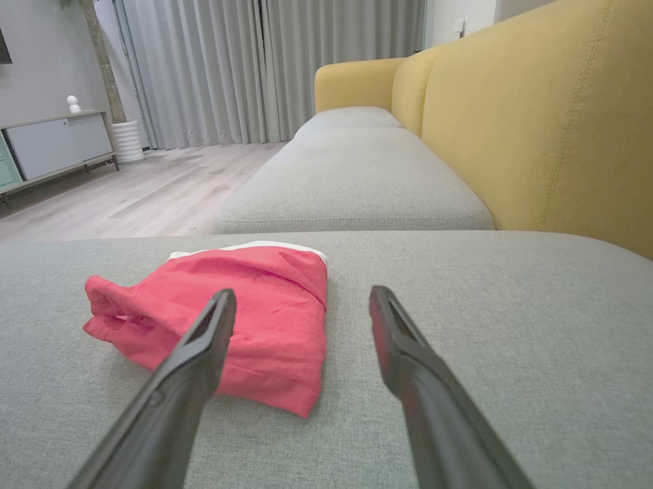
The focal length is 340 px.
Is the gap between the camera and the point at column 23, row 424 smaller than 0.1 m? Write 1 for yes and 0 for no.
0
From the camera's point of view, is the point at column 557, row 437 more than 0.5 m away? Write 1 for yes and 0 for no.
0
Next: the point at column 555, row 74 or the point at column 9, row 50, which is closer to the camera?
the point at column 555, row 74
